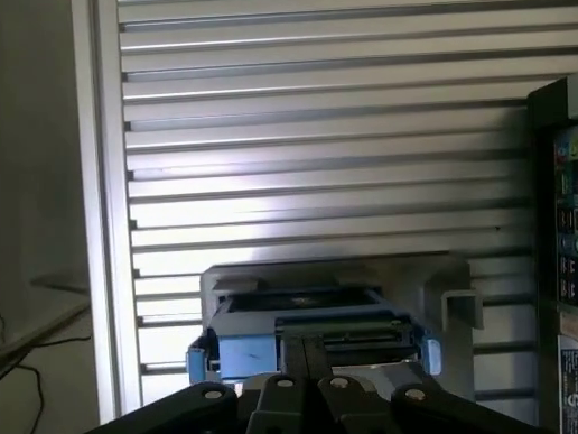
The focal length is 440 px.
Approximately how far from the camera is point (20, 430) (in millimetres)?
1181

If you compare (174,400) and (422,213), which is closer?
(174,400)

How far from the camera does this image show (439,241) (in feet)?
1.191

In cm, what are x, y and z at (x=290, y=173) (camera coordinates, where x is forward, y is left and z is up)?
(35.7, -0.1, 3.5)

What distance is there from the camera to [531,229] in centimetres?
36.4

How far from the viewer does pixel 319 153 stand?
1.171ft

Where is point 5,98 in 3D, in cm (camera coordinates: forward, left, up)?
(114.7, 76.8, 32.2)

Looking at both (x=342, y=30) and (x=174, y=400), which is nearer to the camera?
(x=174, y=400)

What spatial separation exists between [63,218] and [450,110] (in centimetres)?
108.6

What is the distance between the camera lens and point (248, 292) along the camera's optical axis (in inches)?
12.30

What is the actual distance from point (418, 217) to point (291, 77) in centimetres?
15.2

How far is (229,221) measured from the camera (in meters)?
0.357

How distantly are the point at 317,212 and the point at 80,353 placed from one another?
1082 mm

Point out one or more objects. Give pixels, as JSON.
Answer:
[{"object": "disk", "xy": [304, 328]}]

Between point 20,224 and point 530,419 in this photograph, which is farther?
point 20,224

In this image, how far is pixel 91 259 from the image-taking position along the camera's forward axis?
353 millimetres

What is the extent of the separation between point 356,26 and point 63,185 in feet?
3.400

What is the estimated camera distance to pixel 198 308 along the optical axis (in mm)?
357
